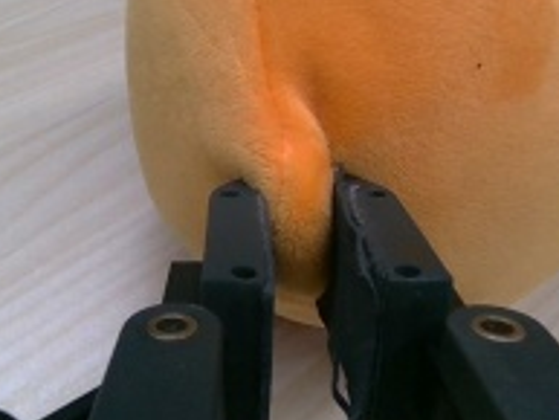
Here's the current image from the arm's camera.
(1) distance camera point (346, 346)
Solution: 9.0 cm.
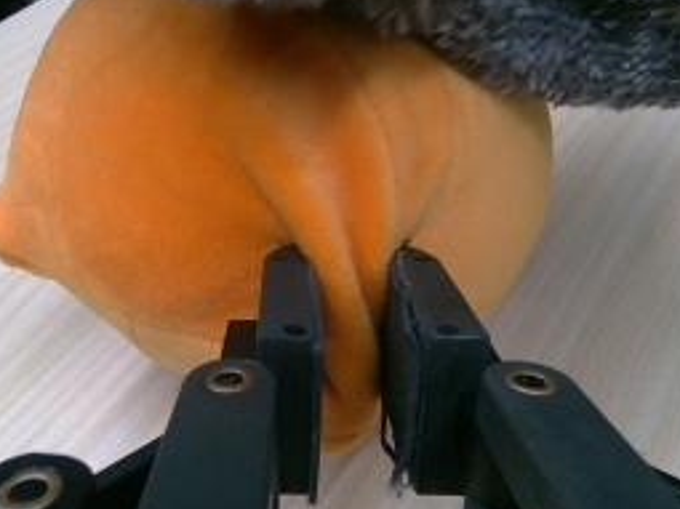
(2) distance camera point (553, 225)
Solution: 20.4 cm.
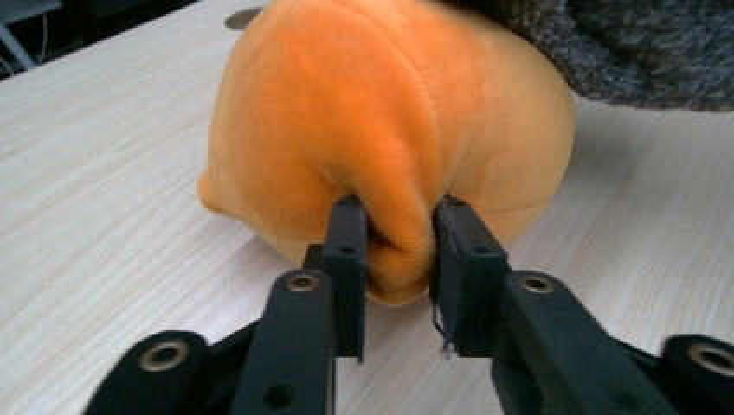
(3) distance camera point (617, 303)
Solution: 14.9 cm.
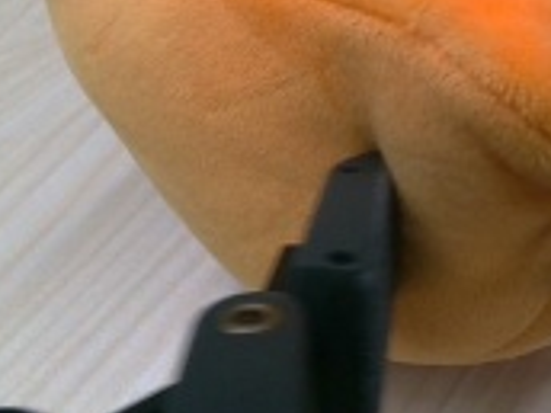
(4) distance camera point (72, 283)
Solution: 19.8 cm.
